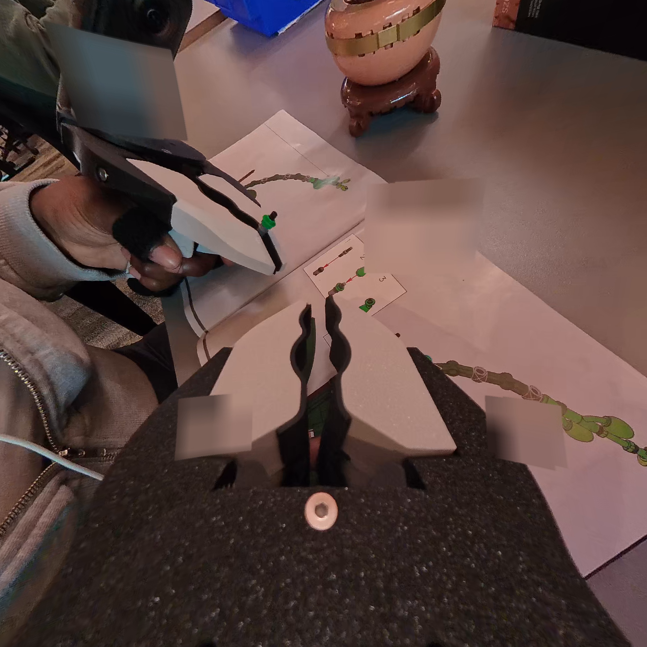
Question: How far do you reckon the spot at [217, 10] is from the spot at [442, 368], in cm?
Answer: ~71 centimetres

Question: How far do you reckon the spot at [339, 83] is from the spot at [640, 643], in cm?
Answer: ~41 centimetres

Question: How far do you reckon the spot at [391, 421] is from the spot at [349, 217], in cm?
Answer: ~17 centimetres

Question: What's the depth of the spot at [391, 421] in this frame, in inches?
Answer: ~3 inches

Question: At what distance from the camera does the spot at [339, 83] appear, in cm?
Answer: ~28 centimetres

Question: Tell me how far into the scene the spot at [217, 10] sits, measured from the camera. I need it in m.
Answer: ~0.48 metres

